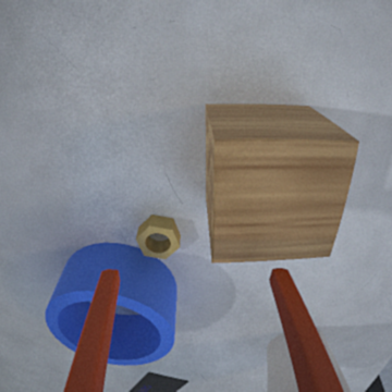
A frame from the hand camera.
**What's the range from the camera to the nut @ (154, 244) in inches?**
8.1 inches

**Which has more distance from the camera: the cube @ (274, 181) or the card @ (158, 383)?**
the card

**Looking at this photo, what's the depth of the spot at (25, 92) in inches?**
6.0 inches

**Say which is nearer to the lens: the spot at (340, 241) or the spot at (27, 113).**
the spot at (27, 113)

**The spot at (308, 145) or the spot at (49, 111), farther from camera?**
the spot at (49, 111)

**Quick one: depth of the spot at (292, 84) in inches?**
6.2 inches

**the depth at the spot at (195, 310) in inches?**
9.8 inches

